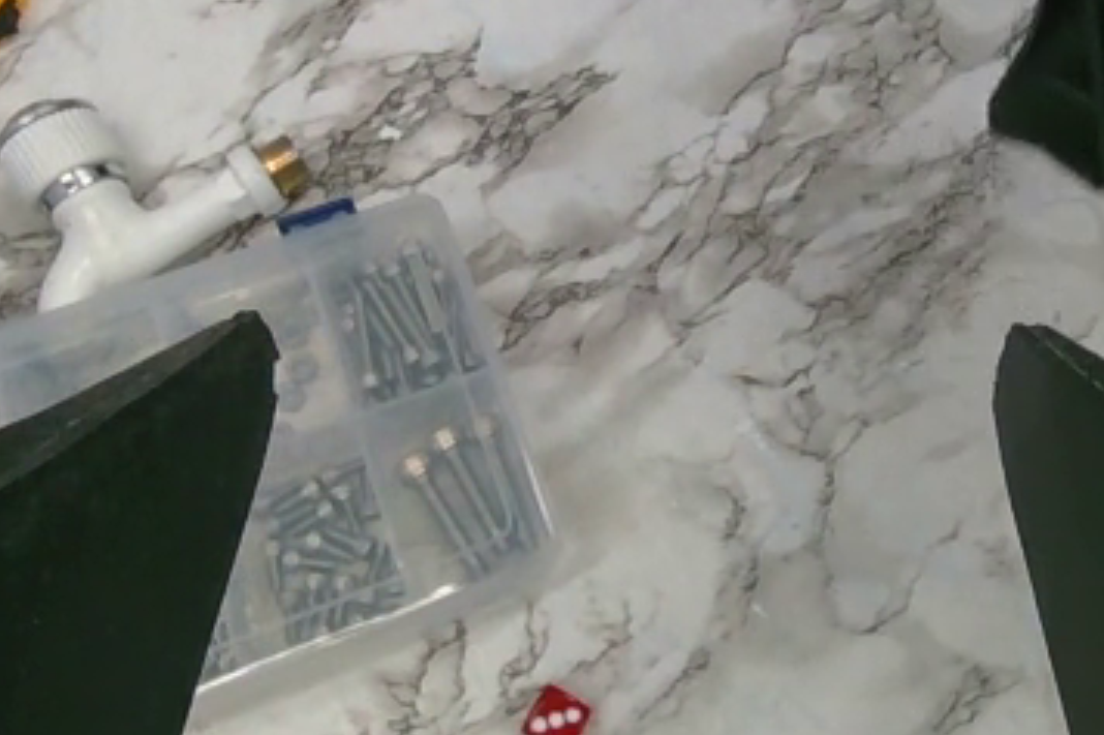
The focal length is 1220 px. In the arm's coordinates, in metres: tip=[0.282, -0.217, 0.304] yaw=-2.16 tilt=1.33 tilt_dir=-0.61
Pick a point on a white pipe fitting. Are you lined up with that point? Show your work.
White pipe fitting: at (60, 150)
Going straight down, the gripper lands at: (587, 635)
Offset right in the image ≈ -0.190 m
Offset up in the image ≈ 0.153 m
Image right, in the arm's axes = (cos(yaw), sin(yaw)) = (cos(-2.16), sin(-2.16)) = (-0.556, -0.831)
Image up, in the arm's axes = (-sin(yaw), cos(yaw)) = (0.831, -0.556)
Move = offset right * image right + offset up * image up = -0.190 * (-0.556, -0.831) + 0.153 * (0.831, -0.556) = (0.233, 0.073) m
Goal = tip + move = (0.282, -0.217) + (0.233, 0.073) = (0.515, -0.144) m
Length of the move = sqrt(0.233^2 + 0.073^2) = 0.244 m
Lined up (within 0.02 m)? 0.244 >= 0.02, so no
